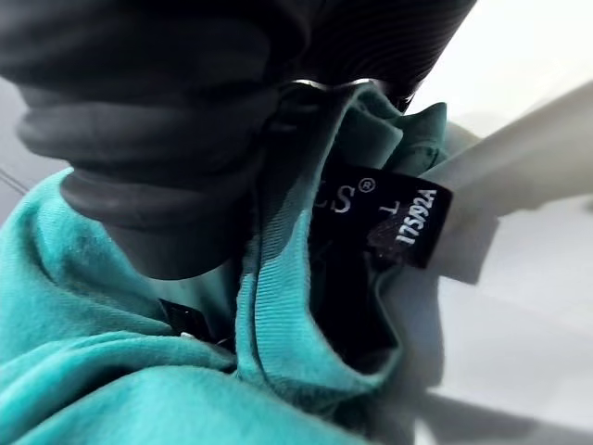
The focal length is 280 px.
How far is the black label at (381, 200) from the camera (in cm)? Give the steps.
Physical size ~ 2.1 cm
Edges: (366, 250), (391, 173)
Size in pixels = sqrt((391 - 366)**2 + (250 - 173)**2) = 81 px
Distance = focal length * physical size / size in pixels = 280 * 2.1 / 81 = 7.3 cm
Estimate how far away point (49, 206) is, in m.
0.077
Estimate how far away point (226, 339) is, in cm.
7.8
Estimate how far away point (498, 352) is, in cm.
6.2
